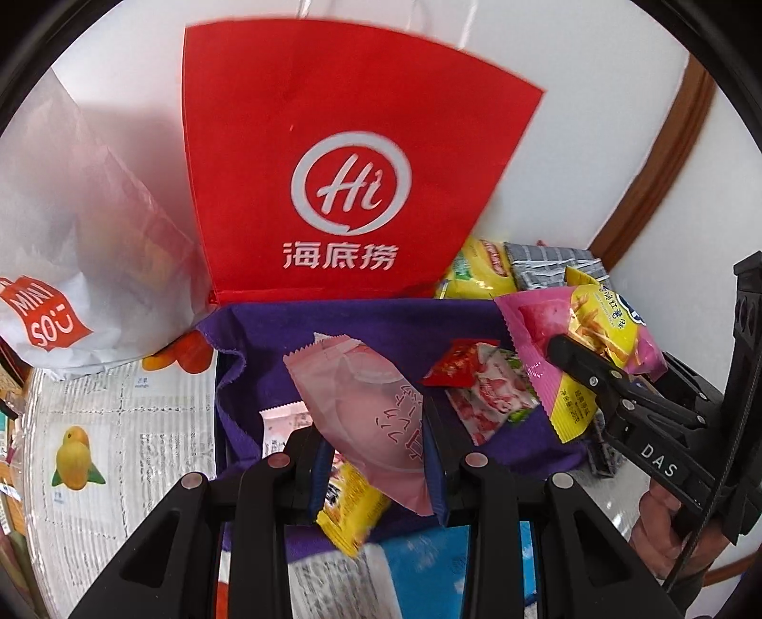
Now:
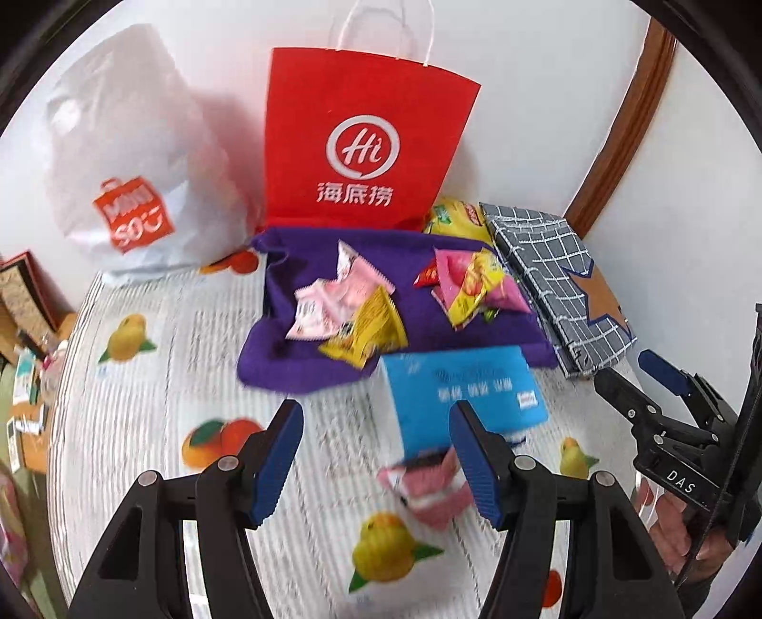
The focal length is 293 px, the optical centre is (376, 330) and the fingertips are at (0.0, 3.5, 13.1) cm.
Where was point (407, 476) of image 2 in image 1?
out of view
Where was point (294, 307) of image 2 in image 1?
[258, 440]
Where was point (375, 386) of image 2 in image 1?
[374, 571]
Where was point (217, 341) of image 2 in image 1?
[171, 479]
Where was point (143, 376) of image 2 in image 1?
[98, 513]
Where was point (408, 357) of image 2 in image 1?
[419, 545]
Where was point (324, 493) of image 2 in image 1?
out of view
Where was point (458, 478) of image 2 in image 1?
out of view
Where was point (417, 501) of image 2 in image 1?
out of view
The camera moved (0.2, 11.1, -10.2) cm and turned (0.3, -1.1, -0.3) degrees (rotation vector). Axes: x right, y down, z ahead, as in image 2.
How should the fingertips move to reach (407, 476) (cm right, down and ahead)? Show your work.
Same point in image 1: out of view, so can't triangulate
Depth by eye ≈ 20.5 cm
Right of the camera ≈ 2.5 cm
Down from the camera ≈ 11.2 cm
Offset = (right, down, depth) - fingertips = (2.5, 11.2, 20.5) - (0.0, 3.5, 13.1) = (2.5, 7.7, 7.4) cm
Is that point where the fingertips would close? no
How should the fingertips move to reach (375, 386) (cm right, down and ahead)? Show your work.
Same point in image 1: (374, 571)
Lens distortion: too large to triangulate
Depth by eye ≈ 26.1 cm
Right of the camera = (x - centre x) * depth / focal length = (375 - 376) * 26.1 / 293 = -0.1 cm
Down from the camera = (y - centre y) * depth / focal length = (386 - 330) * 26.1 / 293 = 5.0 cm
Offset = (right, down, depth) - fingertips = (-0.1, 5.0, 26.1) - (0.0, 3.5, 13.1) = (-0.1, 1.5, 13.0) cm
Is that point where the fingertips would close? no
